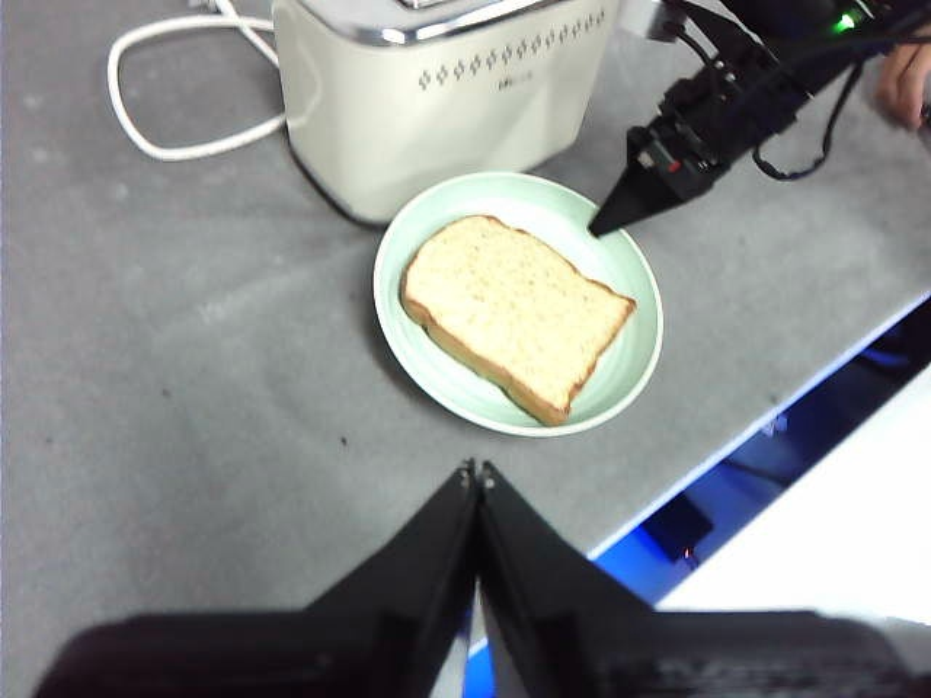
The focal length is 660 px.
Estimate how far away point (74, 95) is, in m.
0.59
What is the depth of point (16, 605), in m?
0.37
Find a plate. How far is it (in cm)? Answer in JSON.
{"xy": [626, 364], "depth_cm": 47.5}
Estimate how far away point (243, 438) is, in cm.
43.6
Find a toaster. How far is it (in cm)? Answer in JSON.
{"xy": [435, 87], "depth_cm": 43.6}
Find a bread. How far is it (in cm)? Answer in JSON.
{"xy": [512, 310], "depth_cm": 47.5}
